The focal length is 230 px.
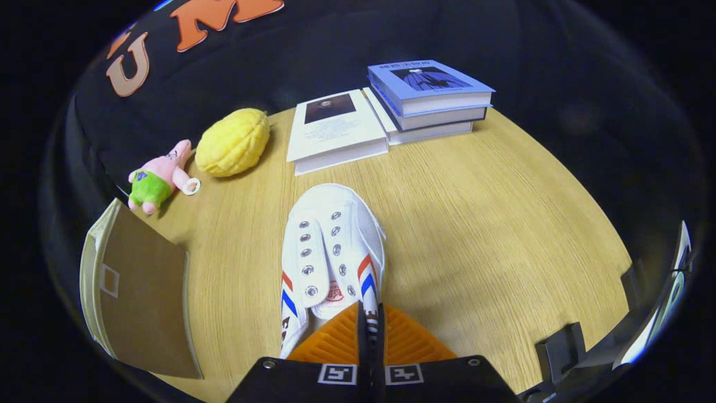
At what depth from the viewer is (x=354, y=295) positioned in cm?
14.0

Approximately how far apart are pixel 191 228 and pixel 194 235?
0.029 meters

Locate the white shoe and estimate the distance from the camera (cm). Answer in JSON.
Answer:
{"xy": [331, 257], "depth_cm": 15.8}

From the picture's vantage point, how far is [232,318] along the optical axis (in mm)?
221

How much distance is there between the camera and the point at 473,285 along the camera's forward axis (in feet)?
0.647

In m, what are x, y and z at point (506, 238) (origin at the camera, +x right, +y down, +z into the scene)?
(0.171, 0.048, 0.222)

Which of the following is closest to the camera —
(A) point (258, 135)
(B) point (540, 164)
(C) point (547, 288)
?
(C) point (547, 288)

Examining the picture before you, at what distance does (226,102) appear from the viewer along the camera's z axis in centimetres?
59.9

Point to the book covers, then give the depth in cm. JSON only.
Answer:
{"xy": [336, 125], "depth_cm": 39.7}

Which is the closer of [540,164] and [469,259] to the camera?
[469,259]

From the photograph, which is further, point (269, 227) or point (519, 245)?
point (269, 227)

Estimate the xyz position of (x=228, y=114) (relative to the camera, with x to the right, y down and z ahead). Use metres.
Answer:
(-0.446, -0.341, 0.636)

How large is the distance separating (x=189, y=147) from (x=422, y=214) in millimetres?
675

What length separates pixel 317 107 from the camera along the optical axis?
0.484 metres

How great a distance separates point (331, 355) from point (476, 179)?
0.301m

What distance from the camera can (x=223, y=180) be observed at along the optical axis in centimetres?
42.7

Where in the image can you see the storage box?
[137, 299]

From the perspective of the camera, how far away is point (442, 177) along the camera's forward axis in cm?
30.8

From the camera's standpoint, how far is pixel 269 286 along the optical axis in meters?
0.245

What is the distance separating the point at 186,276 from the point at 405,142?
45.5 cm
